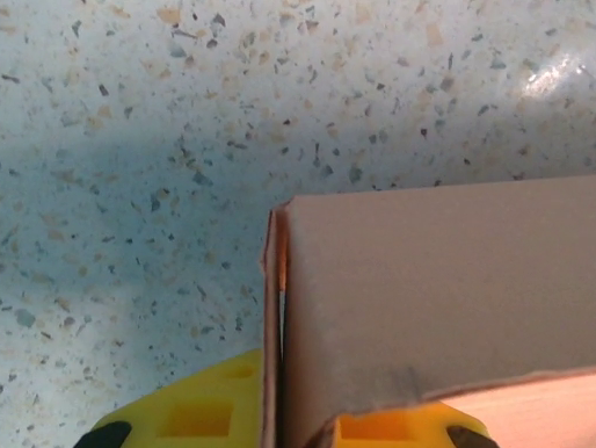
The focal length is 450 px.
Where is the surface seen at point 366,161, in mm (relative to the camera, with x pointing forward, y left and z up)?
(107, -16, 15)

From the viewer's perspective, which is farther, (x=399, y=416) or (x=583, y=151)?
(x=583, y=151)

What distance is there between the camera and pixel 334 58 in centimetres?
9.6

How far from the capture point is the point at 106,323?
110mm

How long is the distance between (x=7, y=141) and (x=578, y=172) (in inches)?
5.35

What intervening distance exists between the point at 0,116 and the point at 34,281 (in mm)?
38

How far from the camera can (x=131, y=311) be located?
0.361 ft

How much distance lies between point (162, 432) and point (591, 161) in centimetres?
11.9

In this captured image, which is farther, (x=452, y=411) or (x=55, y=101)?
(x=55, y=101)

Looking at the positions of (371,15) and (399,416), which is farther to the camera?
(371,15)

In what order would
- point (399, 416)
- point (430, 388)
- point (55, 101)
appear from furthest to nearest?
point (55, 101) > point (399, 416) > point (430, 388)

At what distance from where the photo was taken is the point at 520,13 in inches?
3.93

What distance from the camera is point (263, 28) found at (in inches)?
3.57

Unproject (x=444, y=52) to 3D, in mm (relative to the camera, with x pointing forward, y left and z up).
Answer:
(100, -33, 38)

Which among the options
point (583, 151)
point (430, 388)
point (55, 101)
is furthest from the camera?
point (583, 151)

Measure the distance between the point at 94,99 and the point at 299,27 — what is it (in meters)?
0.045

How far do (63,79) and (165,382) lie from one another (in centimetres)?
7.9

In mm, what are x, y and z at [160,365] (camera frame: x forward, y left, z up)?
(118, 36, -37)

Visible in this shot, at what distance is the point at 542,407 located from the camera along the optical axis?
0.382 ft

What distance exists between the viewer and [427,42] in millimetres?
98

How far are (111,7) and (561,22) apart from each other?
9.8 centimetres

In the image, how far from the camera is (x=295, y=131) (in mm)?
101

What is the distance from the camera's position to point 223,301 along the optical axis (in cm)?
11.4
